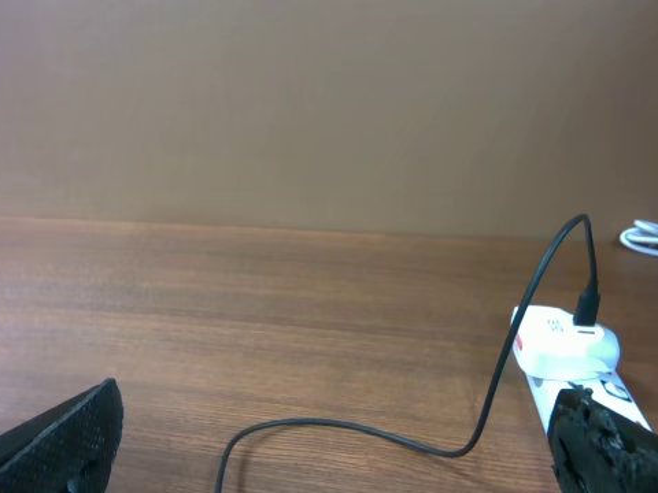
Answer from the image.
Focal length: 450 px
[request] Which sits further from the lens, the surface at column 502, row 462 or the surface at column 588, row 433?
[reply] the surface at column 502, row 462
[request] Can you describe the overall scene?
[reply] A black cable runs across a brown wood-grain surface and plugs into a white device on the right. A bit of white cord is visible at the right edge, and a plain wall or panel fills the background. Dark gripper fingers show at the lower left and lower right.
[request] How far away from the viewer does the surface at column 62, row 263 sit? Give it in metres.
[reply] 0.565 metres
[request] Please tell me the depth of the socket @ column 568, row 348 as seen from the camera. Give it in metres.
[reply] 0.320 metres
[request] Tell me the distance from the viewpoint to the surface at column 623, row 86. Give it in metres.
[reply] 0.521 metres
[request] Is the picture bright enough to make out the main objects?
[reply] Yes, the lighting is adequate and the main objects are easy to see.
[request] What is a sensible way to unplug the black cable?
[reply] Grip the connector at its end and pull it straight out rather than tugging on the cord.
